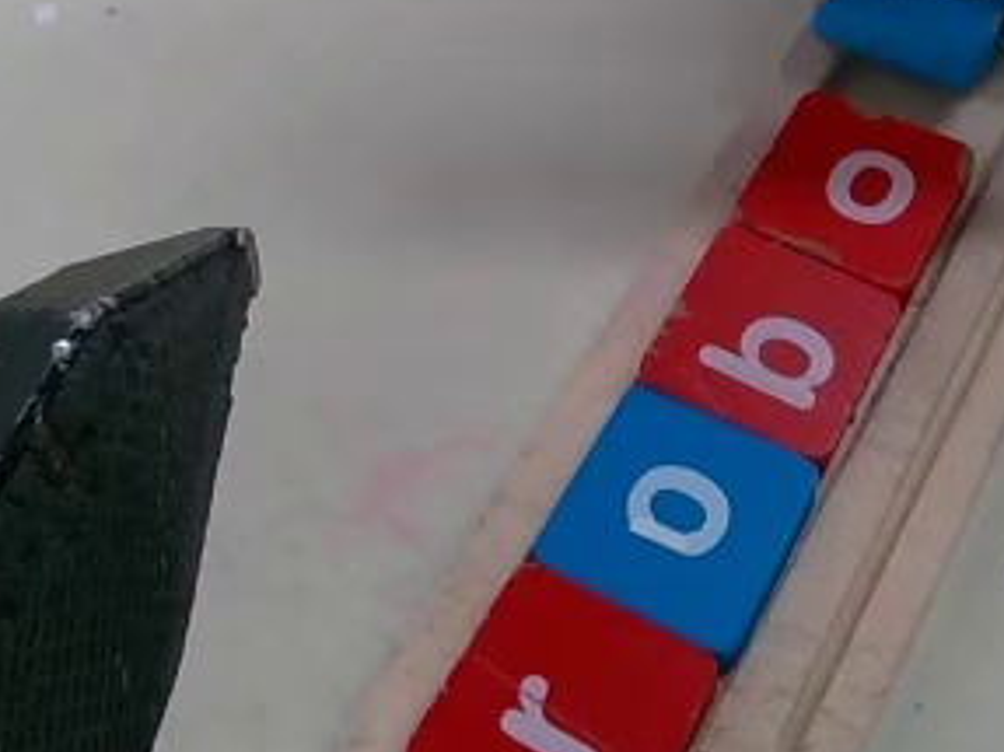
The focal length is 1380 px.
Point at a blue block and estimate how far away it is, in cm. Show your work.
Position in the image: (683, 512)
Edges: (586, 461), (780, 572)
Size in the image = √((780 - 586)² + (572 - 461)²) = 224 px
Real size ≈ 3.0 cm
Depth = focal length × real size / size in the image = 1380 × 3.0 / 224 = 18.5 cm
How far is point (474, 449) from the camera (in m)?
0.196
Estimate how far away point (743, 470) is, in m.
0.189
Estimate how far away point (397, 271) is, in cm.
21.6
